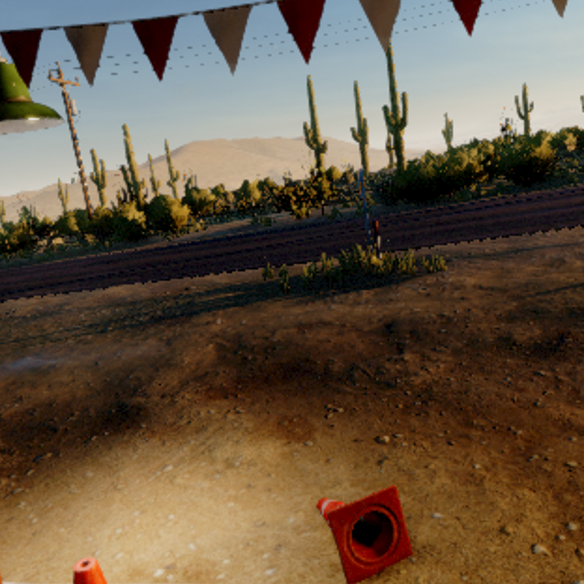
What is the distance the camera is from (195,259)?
1650 centimetres

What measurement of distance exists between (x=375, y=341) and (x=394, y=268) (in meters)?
3.54

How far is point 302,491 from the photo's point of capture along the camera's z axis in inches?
166

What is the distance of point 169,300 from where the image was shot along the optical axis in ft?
36.6

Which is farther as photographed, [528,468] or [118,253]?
[118,253]

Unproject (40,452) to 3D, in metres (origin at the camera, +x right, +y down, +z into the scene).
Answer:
(-2.32, 1.48, 5.48)

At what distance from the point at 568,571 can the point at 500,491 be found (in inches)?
29.2

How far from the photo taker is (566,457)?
4096 mm

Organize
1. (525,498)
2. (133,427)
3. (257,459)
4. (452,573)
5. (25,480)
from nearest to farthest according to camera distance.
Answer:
(452,573) → (525,498) → (257,459) → (25,480) → (133,427)

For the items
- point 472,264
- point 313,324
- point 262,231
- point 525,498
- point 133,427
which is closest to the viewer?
point 525,498

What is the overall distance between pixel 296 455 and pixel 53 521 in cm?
185

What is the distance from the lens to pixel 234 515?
159 inches

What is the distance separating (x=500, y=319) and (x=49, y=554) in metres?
5.31

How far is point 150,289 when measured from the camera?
506 inches

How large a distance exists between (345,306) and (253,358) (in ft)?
7.11

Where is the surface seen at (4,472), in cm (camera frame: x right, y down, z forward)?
(-250, 157, 516)

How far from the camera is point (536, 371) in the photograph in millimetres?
5553

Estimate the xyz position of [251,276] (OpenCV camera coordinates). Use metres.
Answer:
(-0.84, -0.32, 12.39)

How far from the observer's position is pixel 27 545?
4.09 m

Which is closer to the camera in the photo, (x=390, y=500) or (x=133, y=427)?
(x=390, y=500)

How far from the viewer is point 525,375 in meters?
5.52

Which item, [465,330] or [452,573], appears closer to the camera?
[452,573]

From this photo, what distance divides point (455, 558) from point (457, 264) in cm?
736
